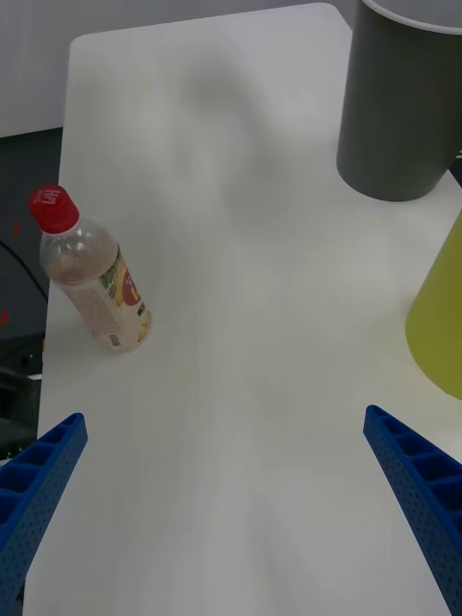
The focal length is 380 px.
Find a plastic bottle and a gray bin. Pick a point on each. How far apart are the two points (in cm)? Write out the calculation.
Plastic bottle: at (93, 286), depth ≈ 33.3 cm
Gray bin: at (403, 107), depth ≈ 42.3 cm
Offset across the image ≈ 38.0 cm
Depth offset = 42.3 − 33.3 = 9.0 cm
Total distance = √(offset across the image² + depth offset²) = √(38.0² + 9.0²) = 39.1 cm
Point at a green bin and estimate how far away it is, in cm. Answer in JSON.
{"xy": [442, 322], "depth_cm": 35.7}
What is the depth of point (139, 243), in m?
0.527
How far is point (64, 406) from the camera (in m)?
0.410
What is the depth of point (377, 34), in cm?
38.9
